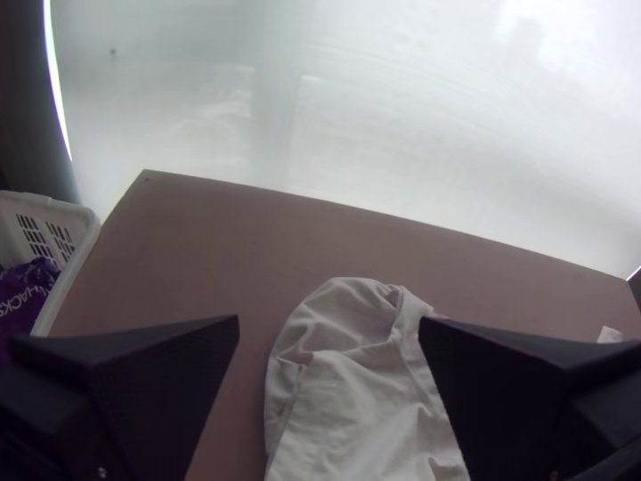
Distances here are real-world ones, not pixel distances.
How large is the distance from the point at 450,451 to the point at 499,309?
9.28 inches

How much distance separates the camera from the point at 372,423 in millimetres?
259

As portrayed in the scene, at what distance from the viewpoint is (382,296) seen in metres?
0.393

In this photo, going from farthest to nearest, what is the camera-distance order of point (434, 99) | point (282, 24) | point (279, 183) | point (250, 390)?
point (279, 183), point (434, 99), point (282, 24), point (250, 390)

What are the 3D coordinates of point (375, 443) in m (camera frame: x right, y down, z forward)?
(0.050, 0.190, 0.240)

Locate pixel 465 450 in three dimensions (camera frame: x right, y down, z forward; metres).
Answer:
(0.042, 0.062, 0.068)

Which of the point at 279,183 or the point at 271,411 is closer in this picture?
the point at 271,411

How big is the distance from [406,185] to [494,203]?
206 mm

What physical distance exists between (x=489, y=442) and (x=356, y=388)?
9.31 inches

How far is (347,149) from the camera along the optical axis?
21.37 inches

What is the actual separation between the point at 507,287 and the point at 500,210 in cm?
22.4

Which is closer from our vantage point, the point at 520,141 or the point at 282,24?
the point at 282,24

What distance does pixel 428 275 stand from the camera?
429 mm

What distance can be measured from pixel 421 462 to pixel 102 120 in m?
0.831

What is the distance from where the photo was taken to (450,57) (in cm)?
39.6

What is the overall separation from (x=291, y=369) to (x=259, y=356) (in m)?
0.053

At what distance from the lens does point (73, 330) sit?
271 mm

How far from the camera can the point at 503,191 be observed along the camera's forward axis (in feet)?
1.825

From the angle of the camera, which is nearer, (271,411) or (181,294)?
(271,411)

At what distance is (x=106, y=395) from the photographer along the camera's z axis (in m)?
0.041

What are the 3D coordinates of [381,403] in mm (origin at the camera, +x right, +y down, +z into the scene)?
(64, 174, 291)

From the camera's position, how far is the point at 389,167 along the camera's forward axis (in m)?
0.559

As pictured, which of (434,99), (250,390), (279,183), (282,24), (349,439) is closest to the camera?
(349,439)
